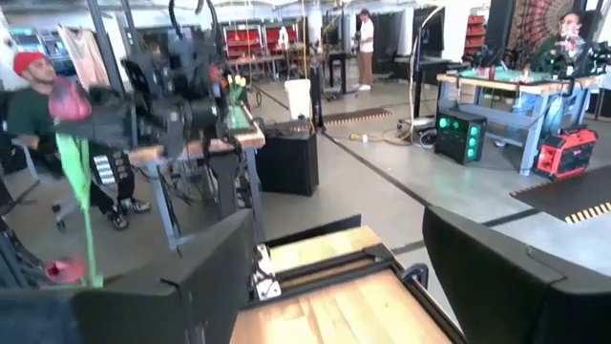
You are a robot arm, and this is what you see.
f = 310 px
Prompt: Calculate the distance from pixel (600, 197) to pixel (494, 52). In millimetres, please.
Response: approximately 1841 millimetres

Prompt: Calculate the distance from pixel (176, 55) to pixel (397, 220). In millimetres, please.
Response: approximately 2347 millimetres

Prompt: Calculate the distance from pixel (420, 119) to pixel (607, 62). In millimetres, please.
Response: approximately 1891 millimetres

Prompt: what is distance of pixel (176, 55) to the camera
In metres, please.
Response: approximately 0.420 metres

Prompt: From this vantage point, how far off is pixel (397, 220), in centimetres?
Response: approximately 249.9 centimetres

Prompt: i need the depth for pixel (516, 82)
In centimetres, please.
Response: approximately 285.6 centimetres

